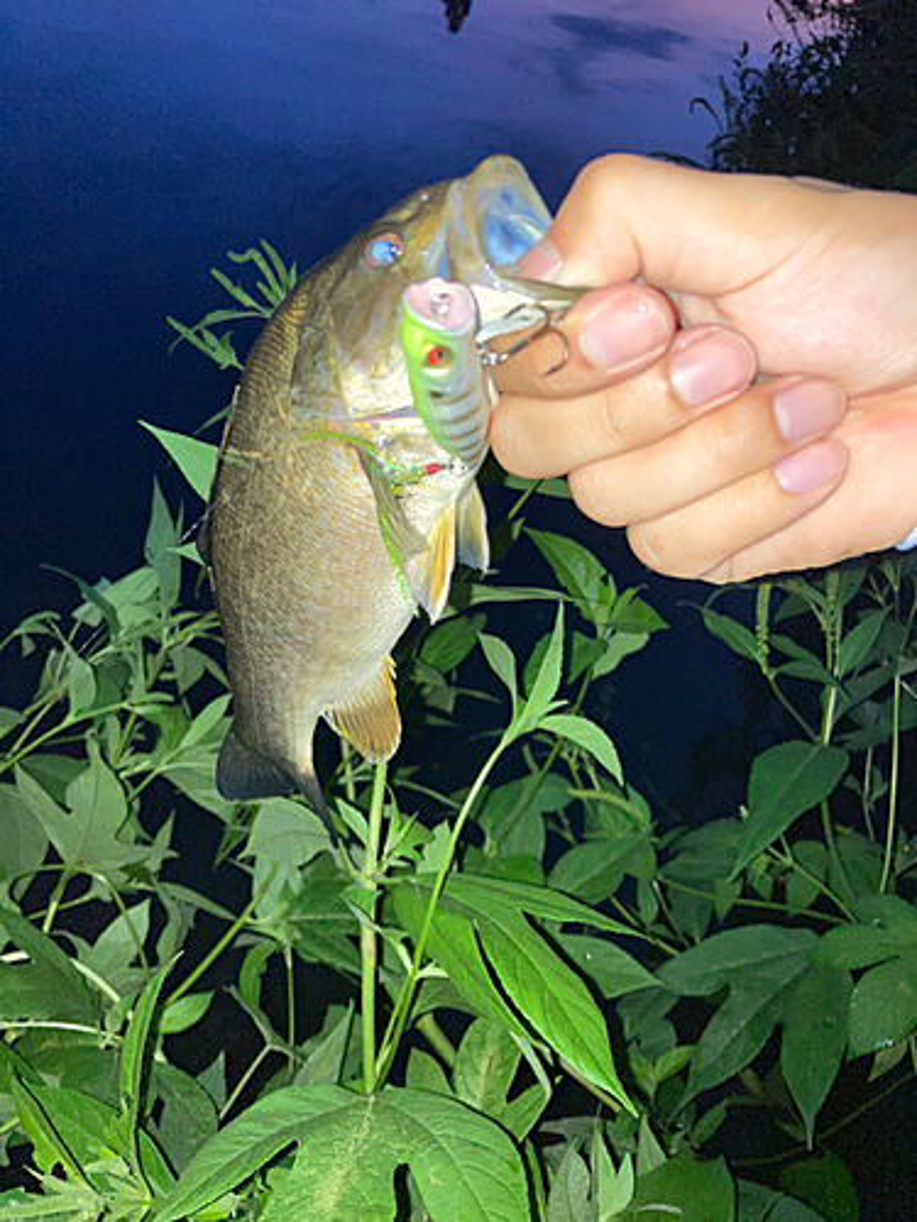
How wide is the fishing lure @ (446, 367), for grasping purposes (millimetres)? Roughly is fine. Answer in JSON.
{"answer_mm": 16}
Measure the fish @ (360, 470) for me, longest side. Measure in millimetres. Roughly is fine. Answer in JSON.
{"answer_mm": 192}
Which sits closer to the camera, the fish @ (360, 470) or the fishing lure @ (446, 367), in this frame? Answer in JSON.
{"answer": "fishing lure"}
